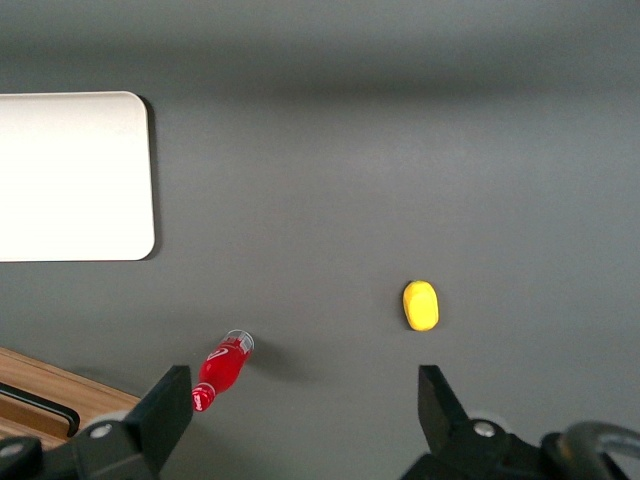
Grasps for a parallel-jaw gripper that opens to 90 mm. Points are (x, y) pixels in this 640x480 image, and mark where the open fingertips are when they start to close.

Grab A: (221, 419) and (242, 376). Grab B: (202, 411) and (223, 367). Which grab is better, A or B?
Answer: B

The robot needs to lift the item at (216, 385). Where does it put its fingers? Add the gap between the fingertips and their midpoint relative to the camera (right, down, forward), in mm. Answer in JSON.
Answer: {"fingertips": [[201, 373], [225, 396]], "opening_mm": 42, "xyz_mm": [-143, 185, 490]}

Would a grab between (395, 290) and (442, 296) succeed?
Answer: Yes

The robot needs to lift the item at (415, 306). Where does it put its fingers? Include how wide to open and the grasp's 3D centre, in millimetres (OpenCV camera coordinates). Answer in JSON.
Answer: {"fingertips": [[396, 303], [439, 301]], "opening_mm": 70, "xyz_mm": [150, 100, 619]}

